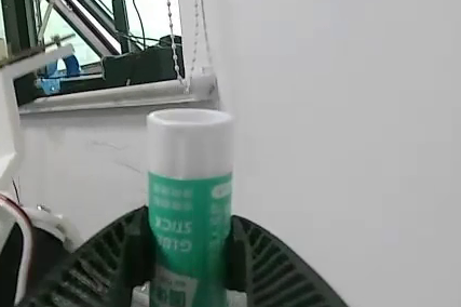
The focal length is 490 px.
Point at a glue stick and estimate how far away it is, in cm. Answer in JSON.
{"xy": [188, 232], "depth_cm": 11.4}
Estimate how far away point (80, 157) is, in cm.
100.8
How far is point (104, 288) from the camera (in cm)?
9.5
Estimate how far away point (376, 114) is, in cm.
48.3
